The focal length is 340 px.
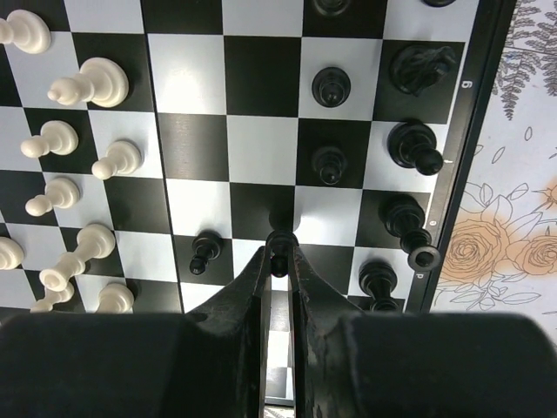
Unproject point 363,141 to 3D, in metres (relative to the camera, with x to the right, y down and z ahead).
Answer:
(0.036, -0.031, 0.150)

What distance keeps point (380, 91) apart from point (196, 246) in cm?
11.5

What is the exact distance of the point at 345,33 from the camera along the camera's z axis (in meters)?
0.13

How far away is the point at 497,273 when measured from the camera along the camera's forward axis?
0.635 feet

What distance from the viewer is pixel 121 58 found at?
143 millimetres

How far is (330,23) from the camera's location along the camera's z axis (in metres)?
0.13

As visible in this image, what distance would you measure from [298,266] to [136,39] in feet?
0.37

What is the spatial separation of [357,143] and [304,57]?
4.2cm

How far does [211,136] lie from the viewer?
15.5 cm

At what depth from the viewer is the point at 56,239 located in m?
0.19

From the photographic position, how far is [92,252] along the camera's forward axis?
0.569 ft

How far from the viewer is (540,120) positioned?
0.16m

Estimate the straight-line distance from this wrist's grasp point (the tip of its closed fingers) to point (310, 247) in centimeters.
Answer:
3.2

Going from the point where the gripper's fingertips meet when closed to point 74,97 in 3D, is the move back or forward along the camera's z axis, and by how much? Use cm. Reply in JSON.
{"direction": "back", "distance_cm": 2.8}

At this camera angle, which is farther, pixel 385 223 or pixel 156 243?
pixel 156 243

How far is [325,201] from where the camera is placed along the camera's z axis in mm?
164

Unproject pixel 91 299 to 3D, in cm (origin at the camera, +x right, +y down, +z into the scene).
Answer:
(-11.6, 5.3, 20.7)

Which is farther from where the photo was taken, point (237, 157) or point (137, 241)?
point (137, 241)

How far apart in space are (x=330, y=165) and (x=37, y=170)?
0.15 meters

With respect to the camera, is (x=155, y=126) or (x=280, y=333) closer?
(x=155, y=126)

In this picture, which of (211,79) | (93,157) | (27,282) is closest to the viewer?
(211,79)

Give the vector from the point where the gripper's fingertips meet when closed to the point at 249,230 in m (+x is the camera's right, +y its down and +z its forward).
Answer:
(-0.015, -0.010, 0.026)

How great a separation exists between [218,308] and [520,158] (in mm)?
163

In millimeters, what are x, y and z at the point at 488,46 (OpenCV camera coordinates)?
(80, -64, 130)

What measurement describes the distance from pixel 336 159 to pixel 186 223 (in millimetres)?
84

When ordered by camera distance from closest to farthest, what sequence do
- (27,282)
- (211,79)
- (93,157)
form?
1. (211,79)
2. (93,157)
3. (27,282)

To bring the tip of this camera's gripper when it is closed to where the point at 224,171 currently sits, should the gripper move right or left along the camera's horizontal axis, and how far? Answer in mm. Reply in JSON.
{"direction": "left", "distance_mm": 26}
